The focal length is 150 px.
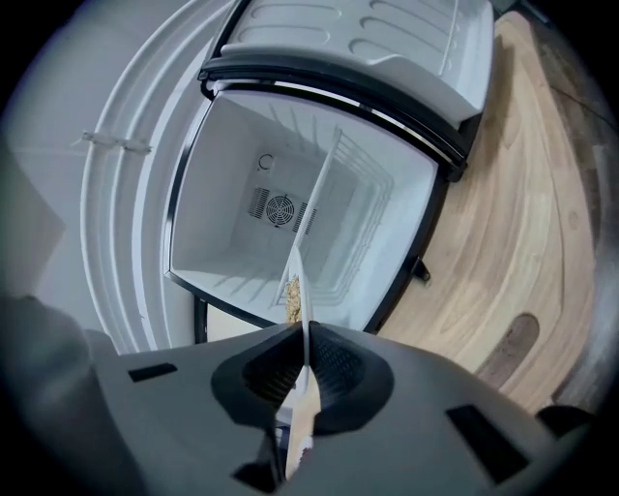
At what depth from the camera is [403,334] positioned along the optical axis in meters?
0.20

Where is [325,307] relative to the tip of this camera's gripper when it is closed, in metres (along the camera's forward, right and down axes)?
(0.246, 0.048, 0.091)

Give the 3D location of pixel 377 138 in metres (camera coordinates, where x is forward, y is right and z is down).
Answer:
(0.191, 0.112, -0.182)

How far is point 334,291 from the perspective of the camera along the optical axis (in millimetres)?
445

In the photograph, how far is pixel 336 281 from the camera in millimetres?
453

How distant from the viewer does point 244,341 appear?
0.07 metres

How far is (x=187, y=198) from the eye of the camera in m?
0.23

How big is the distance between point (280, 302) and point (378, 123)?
1.235 feet

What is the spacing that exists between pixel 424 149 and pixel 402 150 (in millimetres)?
38

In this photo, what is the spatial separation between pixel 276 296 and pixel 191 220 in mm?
243

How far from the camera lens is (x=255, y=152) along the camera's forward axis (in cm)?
37.1

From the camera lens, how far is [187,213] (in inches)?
9.53

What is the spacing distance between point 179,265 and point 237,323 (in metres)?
1.28

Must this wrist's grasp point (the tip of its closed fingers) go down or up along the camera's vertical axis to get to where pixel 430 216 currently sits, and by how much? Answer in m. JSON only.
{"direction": "up", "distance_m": 0.110}

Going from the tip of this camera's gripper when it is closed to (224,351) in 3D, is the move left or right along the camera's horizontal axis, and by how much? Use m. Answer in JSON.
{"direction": "left", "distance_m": 0.034}

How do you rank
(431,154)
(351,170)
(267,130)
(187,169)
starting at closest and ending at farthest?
1. (431,154)
2. (187,169)
3. (267,130)
4. (351,170)

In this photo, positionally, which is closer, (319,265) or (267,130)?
(267,130)

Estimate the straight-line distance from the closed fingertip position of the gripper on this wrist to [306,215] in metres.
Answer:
0.18

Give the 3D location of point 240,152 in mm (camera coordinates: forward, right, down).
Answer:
(313, -175, -249)

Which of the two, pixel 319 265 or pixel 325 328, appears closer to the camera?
pixel 325 328

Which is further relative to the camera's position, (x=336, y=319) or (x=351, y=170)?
(x=351, y=170)

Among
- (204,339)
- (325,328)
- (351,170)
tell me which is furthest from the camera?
(204,339)

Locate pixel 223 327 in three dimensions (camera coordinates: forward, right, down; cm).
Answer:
(128.4, -87.9, 80.3)

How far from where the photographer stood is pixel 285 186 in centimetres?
40.0

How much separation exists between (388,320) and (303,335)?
0.803ft

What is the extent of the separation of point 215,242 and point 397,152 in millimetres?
469

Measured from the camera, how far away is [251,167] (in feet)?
1.27
